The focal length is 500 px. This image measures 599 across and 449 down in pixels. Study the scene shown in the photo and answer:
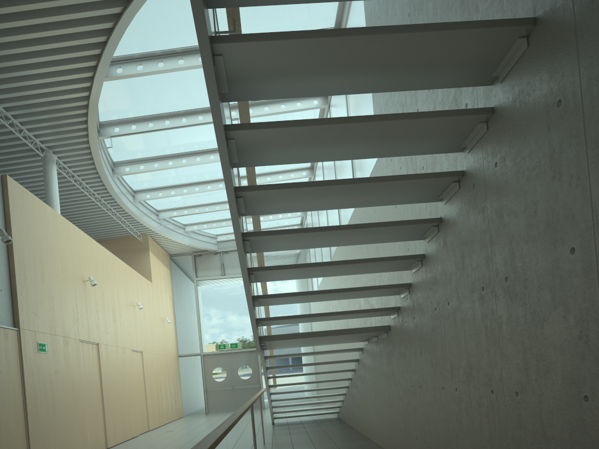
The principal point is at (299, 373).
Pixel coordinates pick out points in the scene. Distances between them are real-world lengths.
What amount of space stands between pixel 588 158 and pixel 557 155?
23 cm

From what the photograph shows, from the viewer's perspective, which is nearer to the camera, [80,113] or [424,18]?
[424,18]

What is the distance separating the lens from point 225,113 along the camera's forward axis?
10.9ft

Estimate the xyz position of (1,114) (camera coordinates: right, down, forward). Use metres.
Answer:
(-4.22, -3.66, 7.04)

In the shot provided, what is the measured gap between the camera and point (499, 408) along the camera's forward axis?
120 inches

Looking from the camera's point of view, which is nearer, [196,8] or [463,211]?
[196,8]

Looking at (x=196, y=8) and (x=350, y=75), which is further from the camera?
(x=350, y=75)

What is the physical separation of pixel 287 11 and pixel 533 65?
570 centimetres

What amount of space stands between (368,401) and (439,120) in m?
5.11

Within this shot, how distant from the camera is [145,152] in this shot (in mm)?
10192

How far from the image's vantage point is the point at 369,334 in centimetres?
604

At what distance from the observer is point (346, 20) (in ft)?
22.3

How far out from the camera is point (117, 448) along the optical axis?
31.1ft

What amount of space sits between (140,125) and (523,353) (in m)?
8.57

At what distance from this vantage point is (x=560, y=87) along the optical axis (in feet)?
7.13

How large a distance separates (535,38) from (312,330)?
1468 centimetres

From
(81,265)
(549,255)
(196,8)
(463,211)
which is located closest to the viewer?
(196,8)

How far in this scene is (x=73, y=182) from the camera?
948 cm

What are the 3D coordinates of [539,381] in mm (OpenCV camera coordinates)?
(1239, 43, 2571)

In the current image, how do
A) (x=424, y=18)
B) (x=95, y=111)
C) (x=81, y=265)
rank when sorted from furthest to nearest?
(x=81, y=265) → (x=95, y=111) → (x=424, y=18)

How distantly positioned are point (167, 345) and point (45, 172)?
25.0 ft

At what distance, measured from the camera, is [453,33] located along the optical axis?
7.62 feet

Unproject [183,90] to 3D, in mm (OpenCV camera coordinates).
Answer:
(-1908, -4665, 8209)
